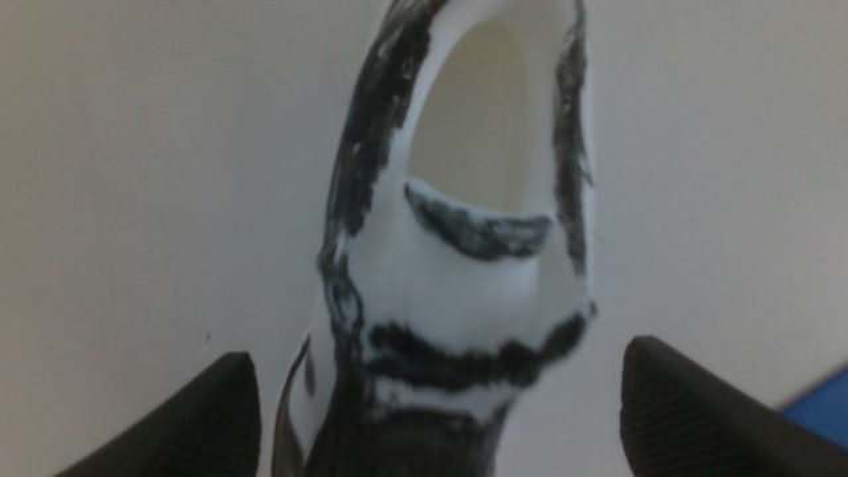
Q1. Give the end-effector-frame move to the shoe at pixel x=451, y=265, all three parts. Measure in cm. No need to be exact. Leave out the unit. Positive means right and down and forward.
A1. (0, -2, 1)

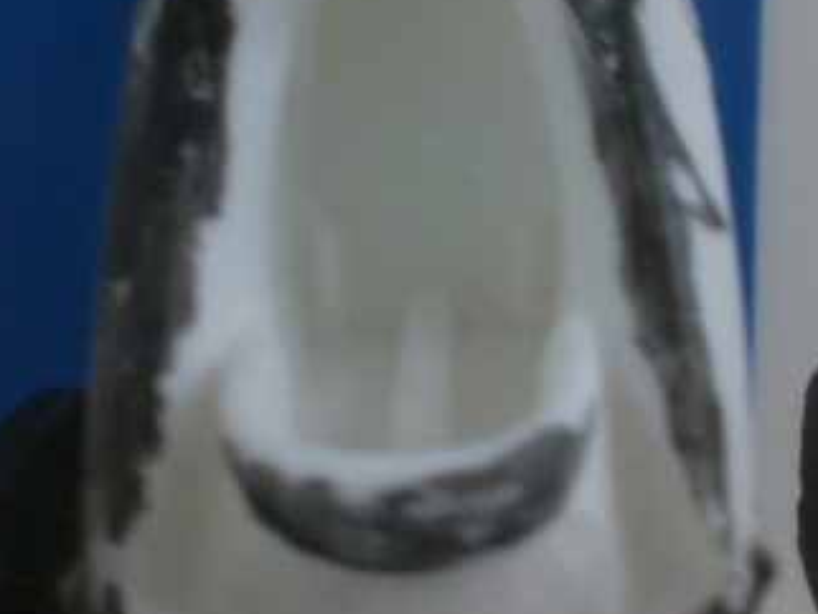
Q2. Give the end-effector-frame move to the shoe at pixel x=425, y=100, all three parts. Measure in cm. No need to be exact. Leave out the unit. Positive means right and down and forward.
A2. (0, -3, 3)

